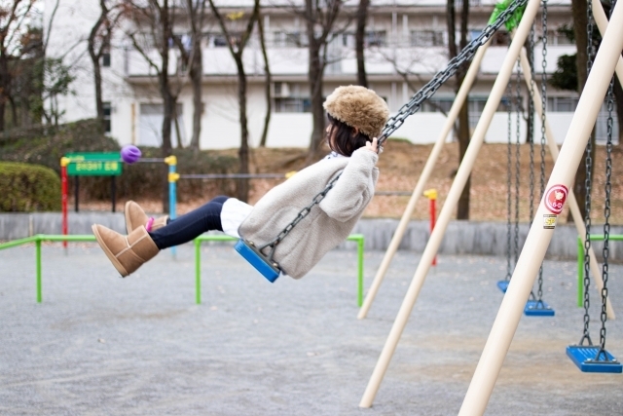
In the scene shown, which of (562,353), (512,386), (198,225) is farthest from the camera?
(562,353)

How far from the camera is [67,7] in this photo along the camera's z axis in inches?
1006

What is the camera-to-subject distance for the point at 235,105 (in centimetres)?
2984

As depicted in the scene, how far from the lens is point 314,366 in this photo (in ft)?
18.2

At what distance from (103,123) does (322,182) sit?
17.5 metres

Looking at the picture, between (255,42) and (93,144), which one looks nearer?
(93,144)

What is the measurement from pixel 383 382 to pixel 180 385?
1289 millimetres

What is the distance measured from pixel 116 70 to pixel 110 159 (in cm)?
1676

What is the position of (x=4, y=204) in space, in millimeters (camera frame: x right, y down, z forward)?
(-5398, -68, 14211)

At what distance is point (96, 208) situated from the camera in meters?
16.8

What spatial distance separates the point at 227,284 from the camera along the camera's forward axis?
9.48m

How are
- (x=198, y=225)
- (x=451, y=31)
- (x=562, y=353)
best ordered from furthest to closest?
(x=451, y=31), (x=562, y=353), (x=198, y=225)

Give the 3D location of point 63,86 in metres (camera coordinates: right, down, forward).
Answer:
(-7.58, -3.72, 24.75)

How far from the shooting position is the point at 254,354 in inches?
235

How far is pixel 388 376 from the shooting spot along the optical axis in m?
5.37

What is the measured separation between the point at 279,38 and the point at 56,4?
9.02 m

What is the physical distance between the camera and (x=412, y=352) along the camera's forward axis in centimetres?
610

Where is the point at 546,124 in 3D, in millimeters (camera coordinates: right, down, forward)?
(2094, -746, 7203)

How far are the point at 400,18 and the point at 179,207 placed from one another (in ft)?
47.3

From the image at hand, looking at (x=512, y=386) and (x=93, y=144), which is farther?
(x=93, y=144)

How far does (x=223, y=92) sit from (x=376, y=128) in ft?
86.1

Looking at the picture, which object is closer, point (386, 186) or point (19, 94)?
point (386, 186)

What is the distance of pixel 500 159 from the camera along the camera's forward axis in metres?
20.4
